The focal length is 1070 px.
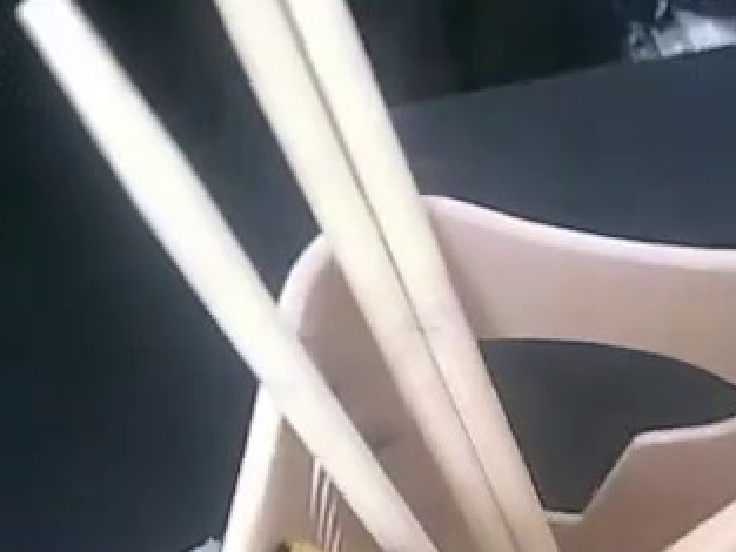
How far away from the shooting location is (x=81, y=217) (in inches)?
11.73

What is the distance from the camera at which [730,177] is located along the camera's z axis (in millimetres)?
295

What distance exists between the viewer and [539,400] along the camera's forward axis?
10.46 inches

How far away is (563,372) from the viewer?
26.9 centimetres

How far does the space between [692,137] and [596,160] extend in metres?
0.03

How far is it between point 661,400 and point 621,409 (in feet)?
0.03

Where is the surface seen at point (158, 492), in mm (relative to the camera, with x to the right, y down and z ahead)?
(-52, 54, 263)

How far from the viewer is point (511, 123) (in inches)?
11.97

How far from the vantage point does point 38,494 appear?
0.26 metres

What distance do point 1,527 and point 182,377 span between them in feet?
0.19

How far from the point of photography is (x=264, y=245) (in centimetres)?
29.2

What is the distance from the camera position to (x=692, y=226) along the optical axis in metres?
0.29

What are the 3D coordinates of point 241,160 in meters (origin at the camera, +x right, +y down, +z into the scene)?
(-0.036, -0.032, 0.306)

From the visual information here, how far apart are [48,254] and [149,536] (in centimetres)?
8.5

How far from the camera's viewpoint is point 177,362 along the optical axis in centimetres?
27.8

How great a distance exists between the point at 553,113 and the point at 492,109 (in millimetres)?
17

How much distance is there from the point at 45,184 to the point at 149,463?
8.9 cm

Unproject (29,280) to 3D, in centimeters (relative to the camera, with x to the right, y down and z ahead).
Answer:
(-9.2, 0.1, 28.9)
